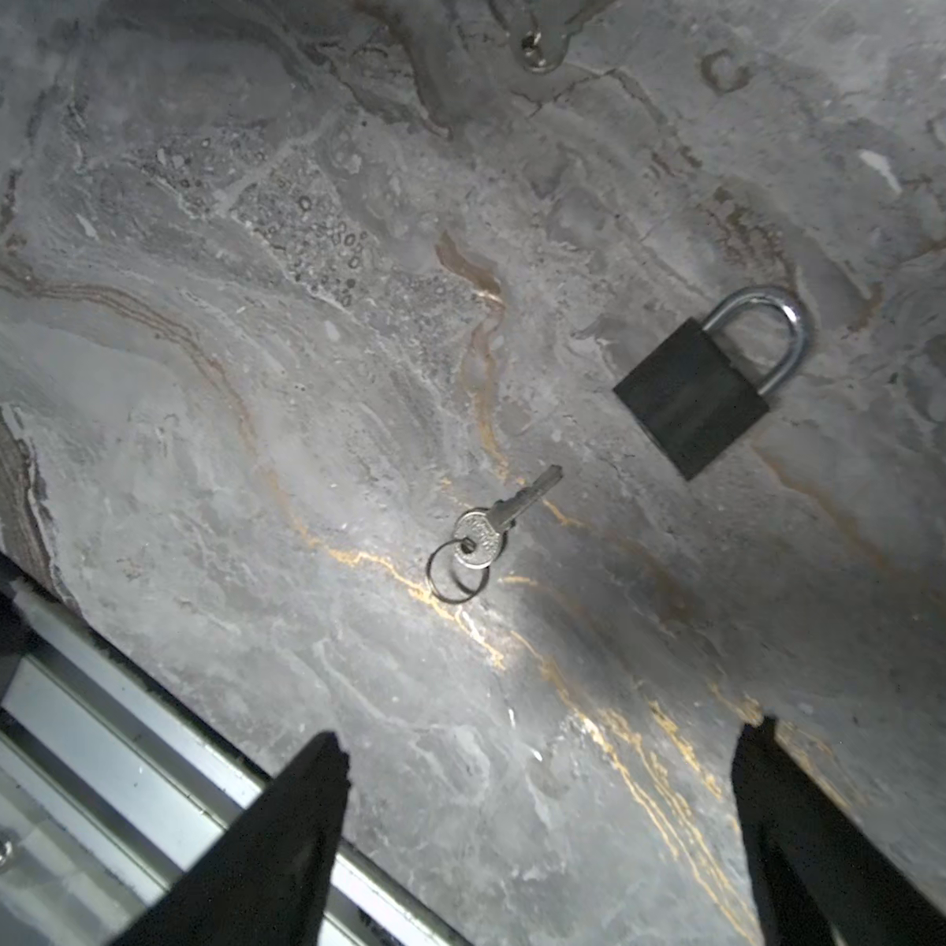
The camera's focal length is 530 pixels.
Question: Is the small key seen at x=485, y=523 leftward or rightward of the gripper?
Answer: left

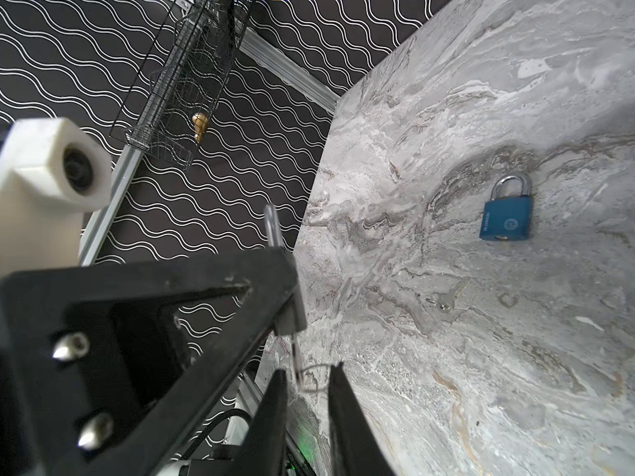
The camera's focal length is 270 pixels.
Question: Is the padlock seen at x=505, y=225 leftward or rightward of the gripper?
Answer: right

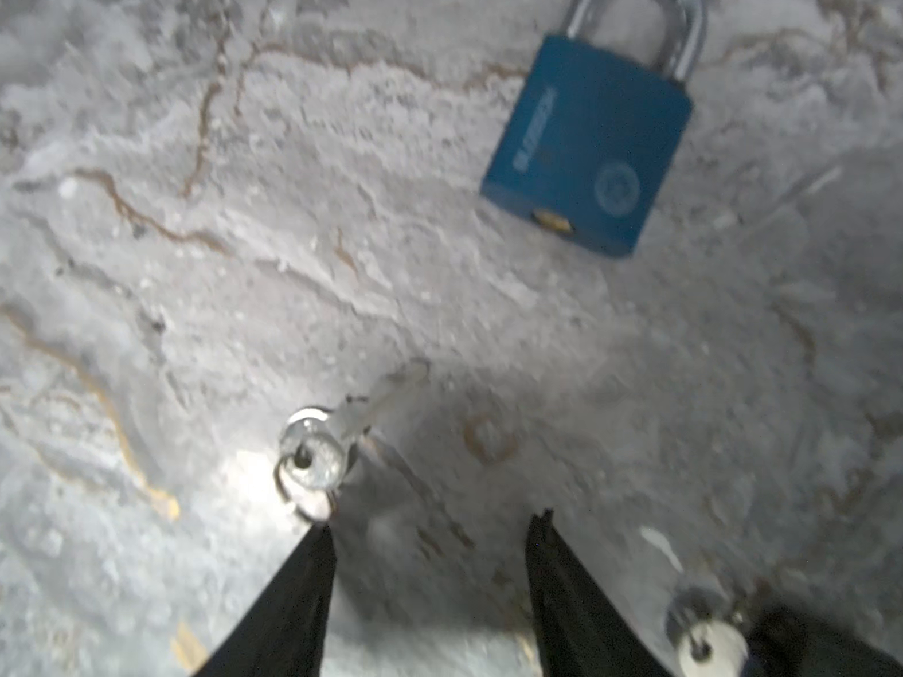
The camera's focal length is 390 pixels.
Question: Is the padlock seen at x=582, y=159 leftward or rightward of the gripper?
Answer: right

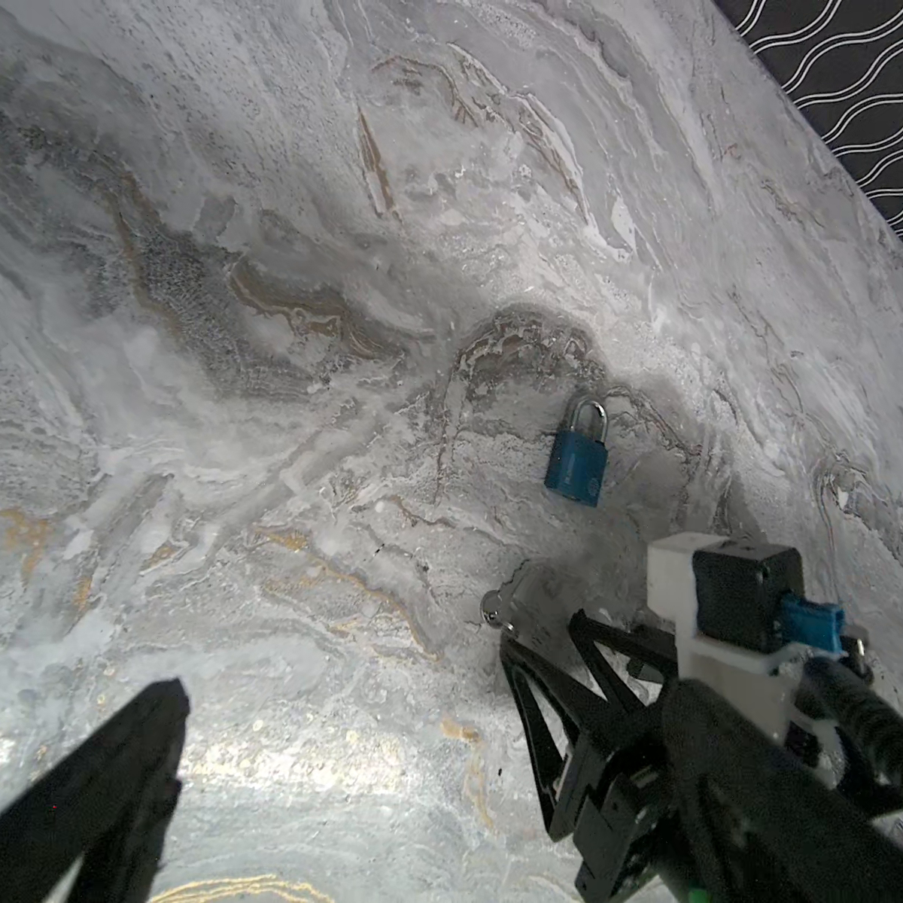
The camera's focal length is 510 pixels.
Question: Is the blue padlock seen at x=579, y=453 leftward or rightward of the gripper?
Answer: right

